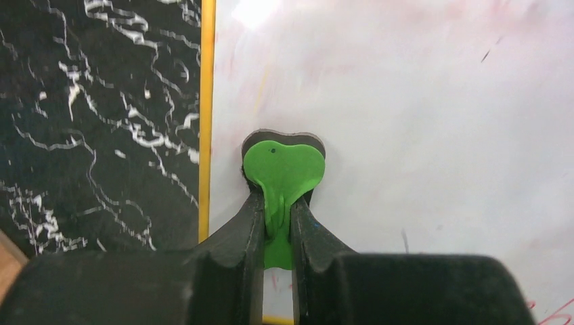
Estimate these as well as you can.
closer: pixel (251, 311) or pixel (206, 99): pixel (251, 311)
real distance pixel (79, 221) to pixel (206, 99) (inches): 6.2
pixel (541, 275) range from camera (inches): 5.9
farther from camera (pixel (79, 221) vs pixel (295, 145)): pixel (79, 221)
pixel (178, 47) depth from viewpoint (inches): 11.1
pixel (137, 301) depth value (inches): 1.2
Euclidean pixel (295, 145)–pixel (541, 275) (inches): 5.8
